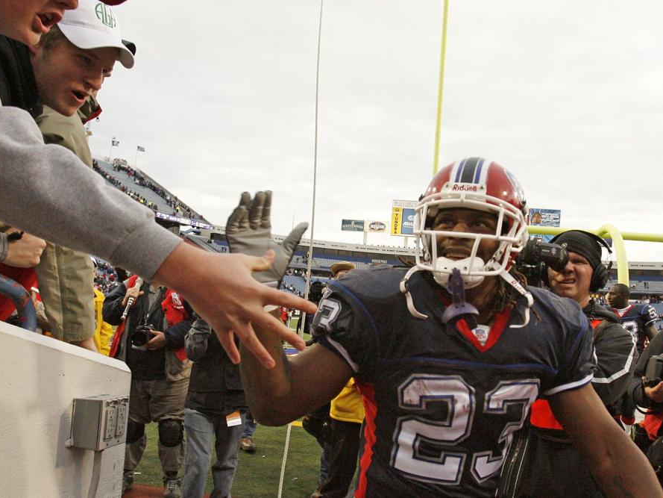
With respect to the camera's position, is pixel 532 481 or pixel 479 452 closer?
pixel 479 452

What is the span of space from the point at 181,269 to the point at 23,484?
67 cm

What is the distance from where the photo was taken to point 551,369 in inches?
71.0

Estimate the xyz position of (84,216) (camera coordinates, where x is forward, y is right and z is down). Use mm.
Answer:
(840, -346, -46)

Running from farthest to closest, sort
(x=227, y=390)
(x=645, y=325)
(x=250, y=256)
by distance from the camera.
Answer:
(x=645, y=325)
(x=227, y=390)
(x=250, y=256)

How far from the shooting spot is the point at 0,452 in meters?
1.12

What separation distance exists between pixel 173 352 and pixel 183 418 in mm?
540

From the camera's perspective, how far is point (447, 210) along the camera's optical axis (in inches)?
76.2

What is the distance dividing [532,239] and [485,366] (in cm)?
157

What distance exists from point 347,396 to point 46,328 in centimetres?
244

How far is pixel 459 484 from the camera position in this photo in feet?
5.51

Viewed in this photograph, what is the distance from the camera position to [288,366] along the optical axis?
170 cm

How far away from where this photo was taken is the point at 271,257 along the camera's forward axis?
103 cm

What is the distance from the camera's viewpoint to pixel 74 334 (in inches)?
75.6

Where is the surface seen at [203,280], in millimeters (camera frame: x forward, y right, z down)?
(891, -189, 46)

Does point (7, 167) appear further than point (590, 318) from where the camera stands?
No

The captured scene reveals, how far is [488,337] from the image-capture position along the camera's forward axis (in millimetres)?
1778

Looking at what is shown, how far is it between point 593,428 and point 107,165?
181 feet

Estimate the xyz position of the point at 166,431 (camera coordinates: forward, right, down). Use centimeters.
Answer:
(465, -128, 141)

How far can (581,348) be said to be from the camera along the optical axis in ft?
6.18

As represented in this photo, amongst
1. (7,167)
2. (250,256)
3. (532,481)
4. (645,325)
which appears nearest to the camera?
(7,167)

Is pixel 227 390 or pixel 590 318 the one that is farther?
pixel 227 390

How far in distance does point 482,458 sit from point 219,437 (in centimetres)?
283
